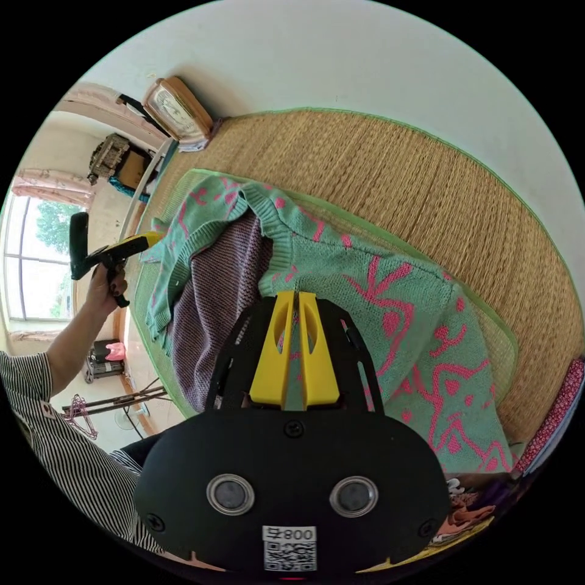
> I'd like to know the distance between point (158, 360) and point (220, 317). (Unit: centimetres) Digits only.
40.2
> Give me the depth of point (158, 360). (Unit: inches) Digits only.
17.7
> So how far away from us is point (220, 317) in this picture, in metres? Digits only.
0.301
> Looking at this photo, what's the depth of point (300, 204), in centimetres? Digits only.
26.7
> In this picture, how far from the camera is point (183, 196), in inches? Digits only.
17.2
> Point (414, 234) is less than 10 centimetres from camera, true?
No.
